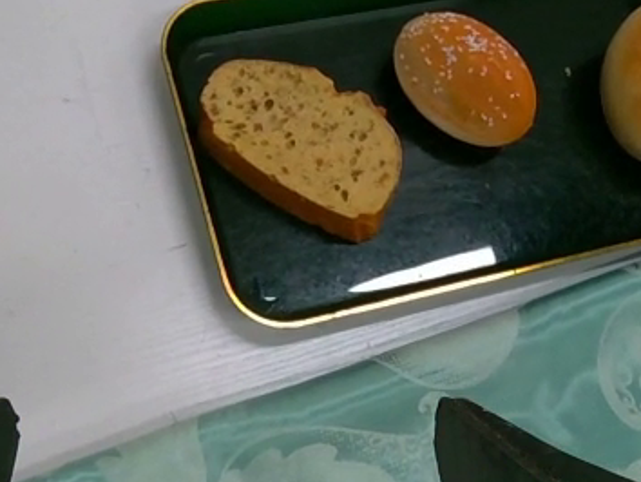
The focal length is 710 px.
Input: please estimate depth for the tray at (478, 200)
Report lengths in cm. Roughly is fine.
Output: Approximately 39 cm.
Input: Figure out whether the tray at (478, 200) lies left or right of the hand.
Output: Right.
